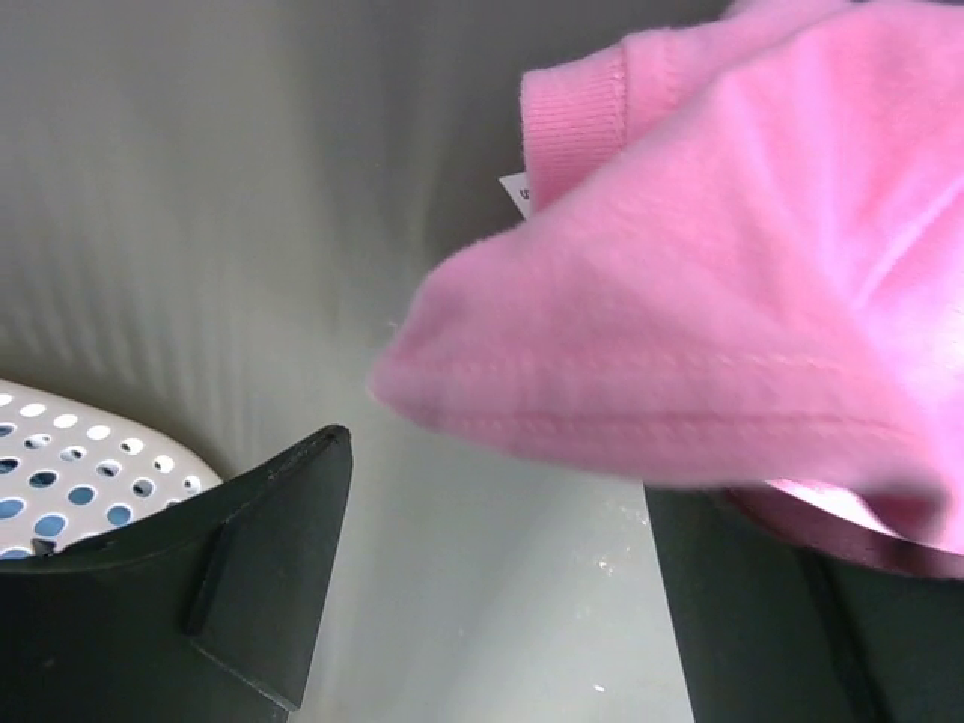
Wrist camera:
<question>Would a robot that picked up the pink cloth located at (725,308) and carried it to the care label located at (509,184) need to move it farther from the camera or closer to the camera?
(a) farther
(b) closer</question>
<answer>(a) farther</answer>
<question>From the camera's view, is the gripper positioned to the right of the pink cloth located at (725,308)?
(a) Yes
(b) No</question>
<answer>(b) No</answer>
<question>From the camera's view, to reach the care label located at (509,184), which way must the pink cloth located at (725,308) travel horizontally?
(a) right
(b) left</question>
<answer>(b) left</answer>
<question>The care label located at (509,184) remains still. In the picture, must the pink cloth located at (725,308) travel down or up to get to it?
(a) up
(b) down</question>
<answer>(a) up</answer>
